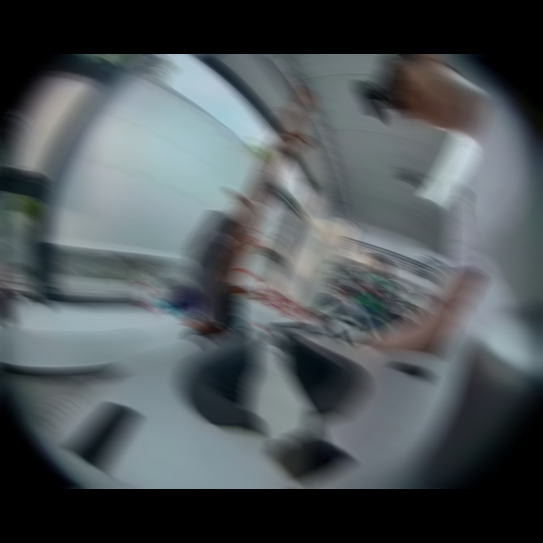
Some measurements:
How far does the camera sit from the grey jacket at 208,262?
about 255 millimetres
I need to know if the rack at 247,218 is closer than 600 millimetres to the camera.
yep
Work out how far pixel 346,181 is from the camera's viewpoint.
about 1973 millimetres
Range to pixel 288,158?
about 1508 millimetres
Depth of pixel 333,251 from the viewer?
about 1948 millimetres
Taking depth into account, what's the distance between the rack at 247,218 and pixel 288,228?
about 2014 millimetres
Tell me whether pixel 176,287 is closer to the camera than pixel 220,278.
nope
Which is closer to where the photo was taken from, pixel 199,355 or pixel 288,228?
pixel 199,355
